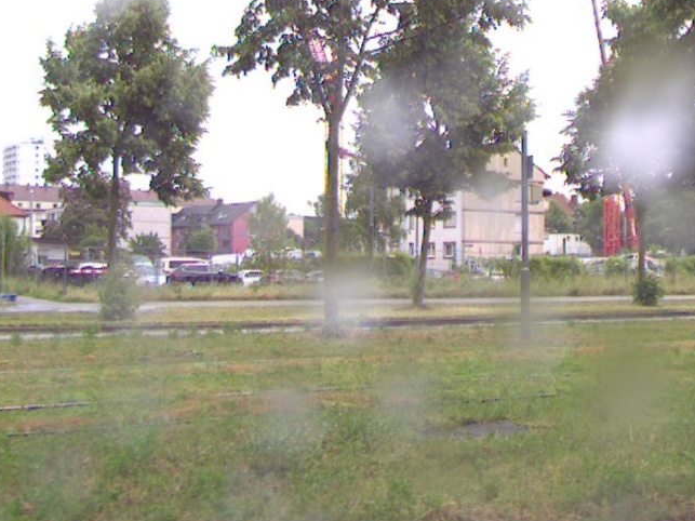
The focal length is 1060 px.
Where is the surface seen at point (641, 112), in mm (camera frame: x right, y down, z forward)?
(9990, -4810, 36048)

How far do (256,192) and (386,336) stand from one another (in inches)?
1871

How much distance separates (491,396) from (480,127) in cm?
2450

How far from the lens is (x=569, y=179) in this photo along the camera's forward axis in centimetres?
3899

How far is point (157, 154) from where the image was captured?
1155 inches

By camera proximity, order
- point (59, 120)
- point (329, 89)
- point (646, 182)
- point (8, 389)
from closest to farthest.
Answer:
1. point (8, 389)
2. point (329, 89)
3. point (59, 120)
4. point (646, 182)

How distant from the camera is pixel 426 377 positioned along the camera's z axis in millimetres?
10478

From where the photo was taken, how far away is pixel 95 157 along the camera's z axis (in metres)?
27.2

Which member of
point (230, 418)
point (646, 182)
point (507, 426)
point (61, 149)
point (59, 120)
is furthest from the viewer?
point (646, 182)

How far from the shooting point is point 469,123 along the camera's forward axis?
33263 mm

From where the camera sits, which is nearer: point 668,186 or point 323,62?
point 323,62

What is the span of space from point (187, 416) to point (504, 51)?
26.6 metres

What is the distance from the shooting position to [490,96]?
33108 millimetres

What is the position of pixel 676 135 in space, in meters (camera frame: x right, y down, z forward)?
(11.96, -4.38, 38.66)

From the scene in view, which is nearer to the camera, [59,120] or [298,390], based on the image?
[298,390]

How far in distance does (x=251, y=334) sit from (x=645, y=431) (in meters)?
9.26

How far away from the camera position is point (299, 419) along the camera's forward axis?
8.02 m

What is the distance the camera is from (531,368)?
11.3 m

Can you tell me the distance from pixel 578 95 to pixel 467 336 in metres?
24.3

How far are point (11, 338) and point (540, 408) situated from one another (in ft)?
27.5

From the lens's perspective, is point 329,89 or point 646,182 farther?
point 646,182

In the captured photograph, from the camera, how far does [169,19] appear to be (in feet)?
96.4

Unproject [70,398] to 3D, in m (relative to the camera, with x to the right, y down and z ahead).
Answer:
(-2.29, 1.09, 8.80)
